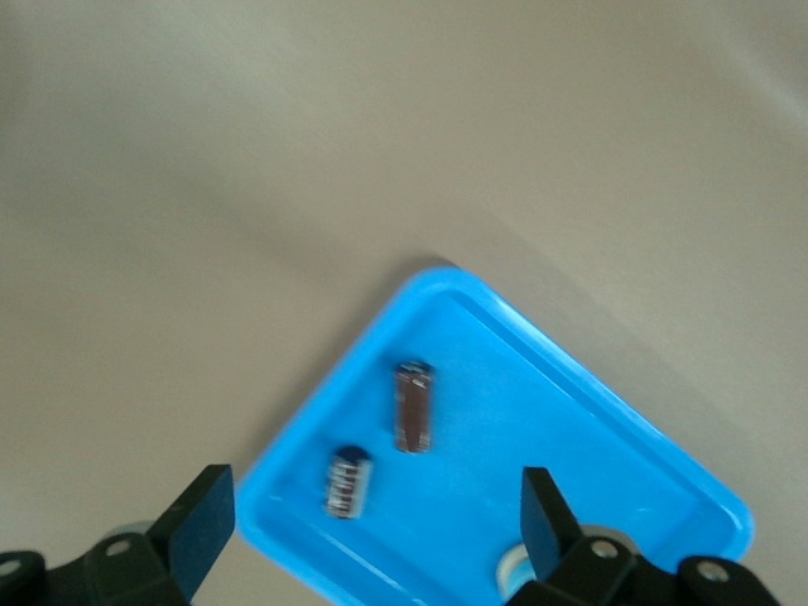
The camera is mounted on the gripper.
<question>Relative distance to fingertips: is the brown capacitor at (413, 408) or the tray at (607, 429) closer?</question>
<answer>the brown capacitor</answer>
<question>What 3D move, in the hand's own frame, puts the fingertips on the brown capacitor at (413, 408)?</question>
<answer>0.014 m to the right, 0.024 m down, 0.179 m forward</answer>
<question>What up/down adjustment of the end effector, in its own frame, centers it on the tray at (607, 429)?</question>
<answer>0.051 m down</answer>
